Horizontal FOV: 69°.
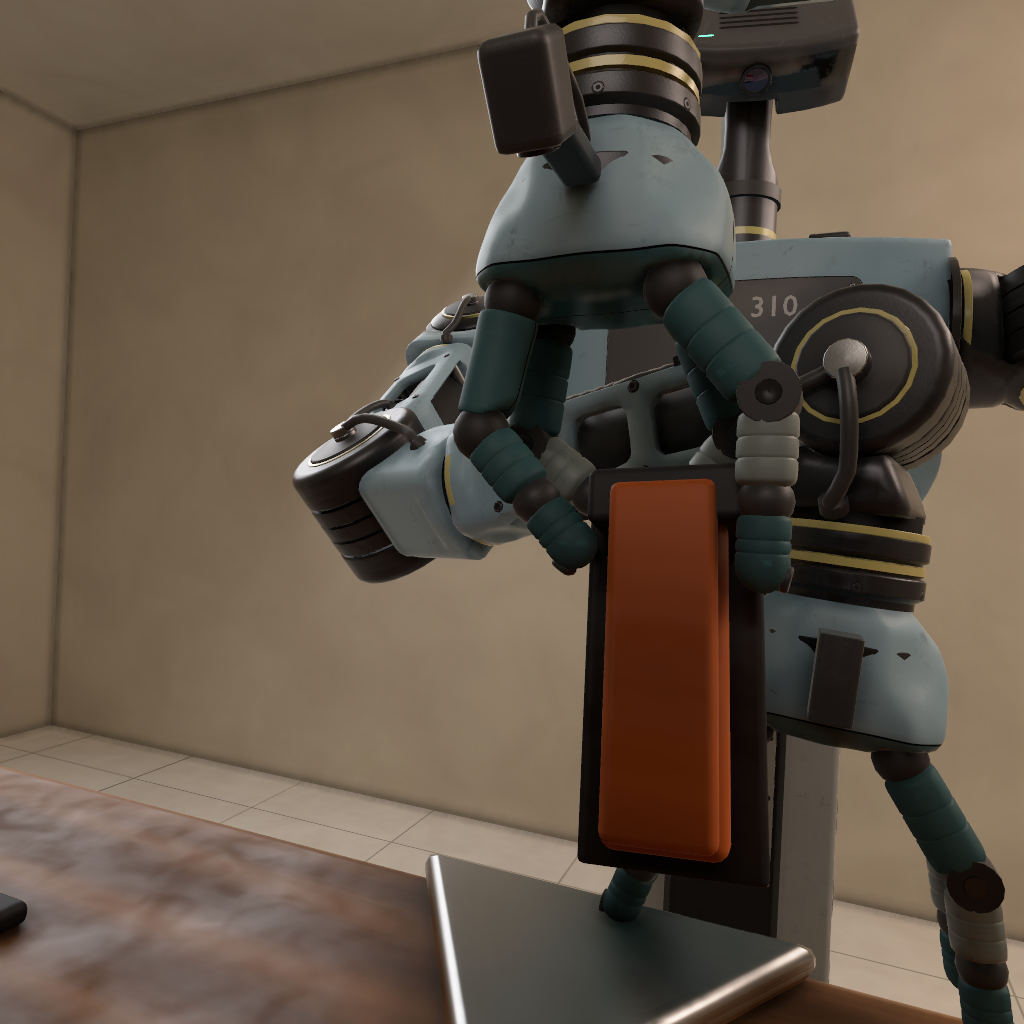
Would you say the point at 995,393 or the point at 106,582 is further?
the point at 106,582

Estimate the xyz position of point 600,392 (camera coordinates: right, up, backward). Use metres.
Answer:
(0.041, 0.056, -0.347)

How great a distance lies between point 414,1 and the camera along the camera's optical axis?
2.13 meters

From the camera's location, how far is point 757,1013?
27.4 cm

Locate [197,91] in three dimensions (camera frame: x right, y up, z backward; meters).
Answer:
(-1.126, 1.505, -2.659)

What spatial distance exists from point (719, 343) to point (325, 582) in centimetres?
241.0

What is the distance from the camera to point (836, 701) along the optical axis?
0.831 feet

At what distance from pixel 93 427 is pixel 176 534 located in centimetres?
60.7

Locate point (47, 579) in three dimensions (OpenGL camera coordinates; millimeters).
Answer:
(-1853, -269, -2963)

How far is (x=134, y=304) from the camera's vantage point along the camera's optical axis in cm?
285.8

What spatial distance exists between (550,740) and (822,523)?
2027 mm

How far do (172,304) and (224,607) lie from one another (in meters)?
1.15

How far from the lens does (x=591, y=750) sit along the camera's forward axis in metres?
0.23

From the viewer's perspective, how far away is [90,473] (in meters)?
2.94

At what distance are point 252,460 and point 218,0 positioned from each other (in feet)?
4.56

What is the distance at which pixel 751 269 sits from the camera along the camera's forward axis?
0.58m

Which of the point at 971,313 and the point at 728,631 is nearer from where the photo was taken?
the point at 728,631

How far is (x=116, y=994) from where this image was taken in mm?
268

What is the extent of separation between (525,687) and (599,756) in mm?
2045

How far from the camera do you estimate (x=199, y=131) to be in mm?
2744

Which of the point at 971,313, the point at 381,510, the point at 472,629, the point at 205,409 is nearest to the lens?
the point at 381,510

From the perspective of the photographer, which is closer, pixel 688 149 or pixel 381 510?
pixel 688 149

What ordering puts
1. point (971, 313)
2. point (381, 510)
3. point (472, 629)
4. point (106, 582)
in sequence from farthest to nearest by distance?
point (106, 582) → point (472, 629) → point (971, 313) → point (381, 510)
